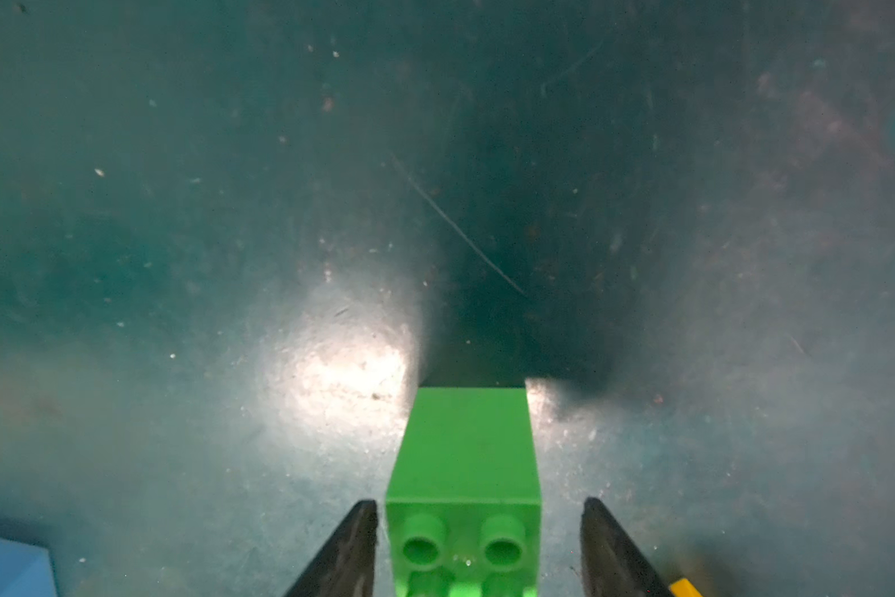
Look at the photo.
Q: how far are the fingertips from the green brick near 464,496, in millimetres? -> The gap is 23 mm.
